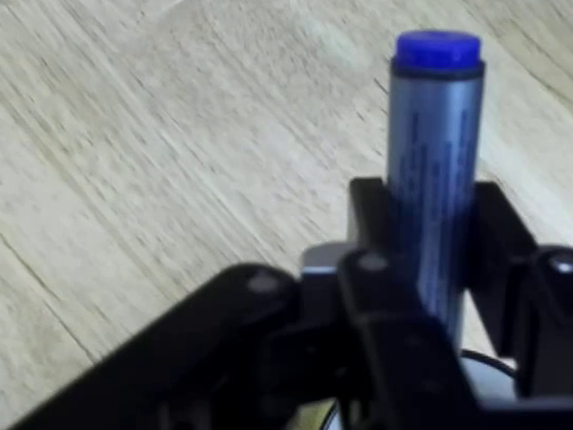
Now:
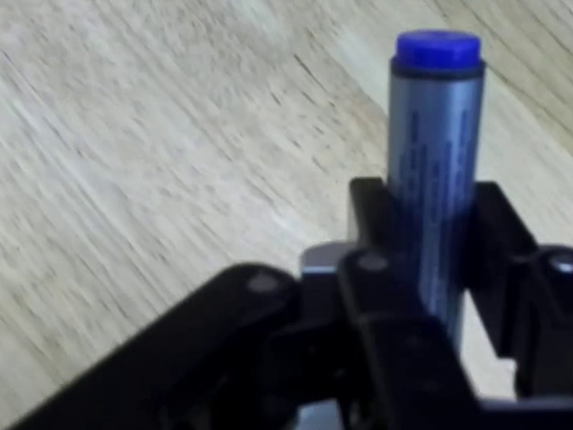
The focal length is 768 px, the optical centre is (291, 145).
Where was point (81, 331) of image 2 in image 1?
hidden
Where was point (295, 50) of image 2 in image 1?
[375, 75]
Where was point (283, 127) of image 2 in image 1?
[367, 139]
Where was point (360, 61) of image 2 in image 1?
hidden
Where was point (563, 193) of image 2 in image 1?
out of view
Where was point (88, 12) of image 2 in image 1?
[210, 55]
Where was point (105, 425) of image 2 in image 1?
on the gripper
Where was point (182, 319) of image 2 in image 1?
on the gripper
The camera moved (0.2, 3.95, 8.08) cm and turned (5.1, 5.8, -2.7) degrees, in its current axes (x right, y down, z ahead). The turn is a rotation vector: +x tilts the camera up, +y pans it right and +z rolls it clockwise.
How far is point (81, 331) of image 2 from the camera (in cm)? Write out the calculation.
In image 1: hidden, so can't triangulate
Depth ~ 26.7 cm
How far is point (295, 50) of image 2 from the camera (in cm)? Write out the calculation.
In image 1: (375, 75)
Lens distortion: small
With the camera's turn undone = (375, 75) rotated by (-5.1, -5.8, 2.7) degrees = (298, 146)
Disparity in y = 146 - 50 = 96 px
Pixels from centre = 146 - 145 = 1 px
Depth = (focal length * move down - pixels from centre * move ahead) / disparity = (768 * 3.95 - 1 * 8.08) / 96 = (3033.6 - 8.08) / 96 = 3025.52 / 96 = 31.5 cm
